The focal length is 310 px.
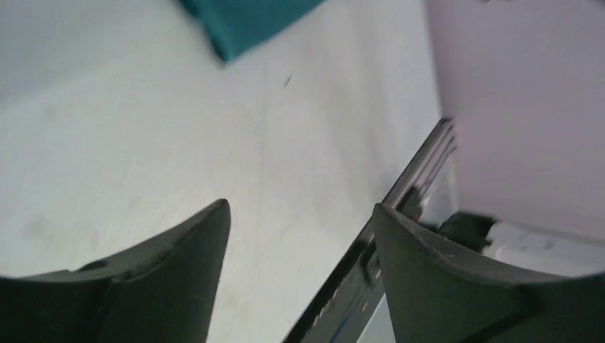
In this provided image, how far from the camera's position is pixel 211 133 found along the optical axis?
26.3cm

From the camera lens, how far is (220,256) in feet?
0.431

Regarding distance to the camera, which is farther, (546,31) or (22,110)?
(546,31)

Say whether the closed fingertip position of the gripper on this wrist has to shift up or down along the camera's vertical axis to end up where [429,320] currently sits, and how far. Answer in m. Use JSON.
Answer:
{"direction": "down", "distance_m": 0.023}

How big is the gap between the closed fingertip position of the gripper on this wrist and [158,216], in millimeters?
143

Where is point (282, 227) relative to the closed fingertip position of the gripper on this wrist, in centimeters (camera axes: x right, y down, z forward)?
(-2.2, 4.3, 19.0)

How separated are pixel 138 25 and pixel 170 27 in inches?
0.93

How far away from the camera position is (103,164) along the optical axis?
0.206 meters

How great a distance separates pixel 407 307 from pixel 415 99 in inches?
19.82

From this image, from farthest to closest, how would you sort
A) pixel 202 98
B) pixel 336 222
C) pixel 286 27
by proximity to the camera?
pixel 336 222 > pixel 286 27 > pixel 202 98

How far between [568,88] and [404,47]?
299 millimetres

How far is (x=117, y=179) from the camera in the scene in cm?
21.3

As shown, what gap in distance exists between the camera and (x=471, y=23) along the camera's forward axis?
0.544m

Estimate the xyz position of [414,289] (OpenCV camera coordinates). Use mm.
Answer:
(34, 36, 95)

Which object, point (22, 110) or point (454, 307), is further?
point (22, 110)

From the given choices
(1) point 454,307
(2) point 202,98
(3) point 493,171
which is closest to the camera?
(1) point 454,307

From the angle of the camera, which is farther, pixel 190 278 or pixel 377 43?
pixel 377 43

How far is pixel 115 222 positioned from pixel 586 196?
0.803 m

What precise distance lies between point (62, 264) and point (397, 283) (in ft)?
0.684

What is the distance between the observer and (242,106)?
282 mm

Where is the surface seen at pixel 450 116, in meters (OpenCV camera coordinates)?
(0.326, -0.124, 0.680)

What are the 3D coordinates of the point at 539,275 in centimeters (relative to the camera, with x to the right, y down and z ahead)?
(5.0, 2.2, 6.5)

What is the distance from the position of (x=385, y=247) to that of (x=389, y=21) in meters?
0.420

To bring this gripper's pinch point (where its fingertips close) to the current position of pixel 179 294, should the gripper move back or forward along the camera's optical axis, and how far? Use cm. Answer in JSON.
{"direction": "back", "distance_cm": 5.9}

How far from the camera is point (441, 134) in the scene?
0.648 metres

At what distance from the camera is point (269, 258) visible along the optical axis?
0.330 metres

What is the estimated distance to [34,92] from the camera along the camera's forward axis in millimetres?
176
